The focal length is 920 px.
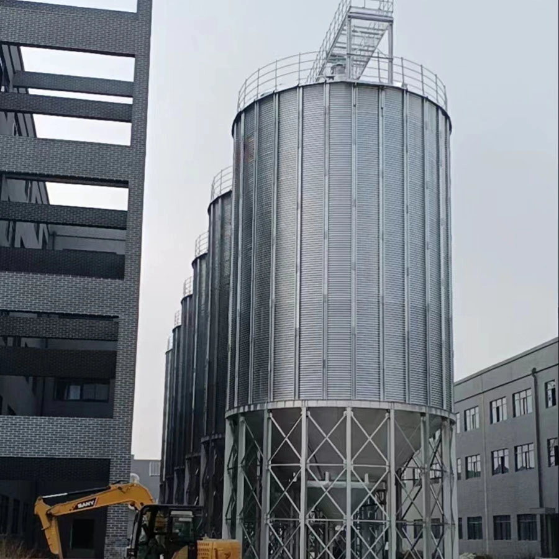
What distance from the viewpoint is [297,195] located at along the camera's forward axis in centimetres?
2964

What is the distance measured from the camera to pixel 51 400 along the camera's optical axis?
5006 centimetres

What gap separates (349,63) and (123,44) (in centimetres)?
998

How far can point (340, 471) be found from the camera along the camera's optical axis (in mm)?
28109

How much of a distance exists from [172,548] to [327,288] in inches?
397

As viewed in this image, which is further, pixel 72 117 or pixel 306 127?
pixel 72 117

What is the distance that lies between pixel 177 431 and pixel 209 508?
15573mm

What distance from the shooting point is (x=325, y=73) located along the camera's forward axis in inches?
1411

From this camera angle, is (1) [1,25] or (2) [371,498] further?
(1) [1,25]

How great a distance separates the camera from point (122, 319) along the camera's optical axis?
34062mm

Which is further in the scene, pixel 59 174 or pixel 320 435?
pixel 59 174

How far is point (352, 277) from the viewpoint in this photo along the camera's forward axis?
28484 millimetres

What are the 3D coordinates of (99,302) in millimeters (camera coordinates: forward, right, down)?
(34062, -6652, 839)

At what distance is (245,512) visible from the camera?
1190 inches

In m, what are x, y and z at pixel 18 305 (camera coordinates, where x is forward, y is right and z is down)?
(33.66, -9.52, 0.94)

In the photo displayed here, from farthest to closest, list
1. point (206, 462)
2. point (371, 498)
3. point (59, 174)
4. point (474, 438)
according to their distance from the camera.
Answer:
point (474, 438)
point (206, 462)
point (59, 174)
point (371, 498)

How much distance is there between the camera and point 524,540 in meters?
53.4

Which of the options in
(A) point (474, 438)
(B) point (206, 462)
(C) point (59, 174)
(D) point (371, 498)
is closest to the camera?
(D) point (371, 498)

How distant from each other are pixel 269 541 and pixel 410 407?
6.27 metres

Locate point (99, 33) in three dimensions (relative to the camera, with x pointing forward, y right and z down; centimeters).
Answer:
(3638, -713, -973)

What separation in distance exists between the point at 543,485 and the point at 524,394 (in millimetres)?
5838

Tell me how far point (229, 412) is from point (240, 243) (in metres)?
5.82

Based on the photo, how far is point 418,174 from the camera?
3019 cm
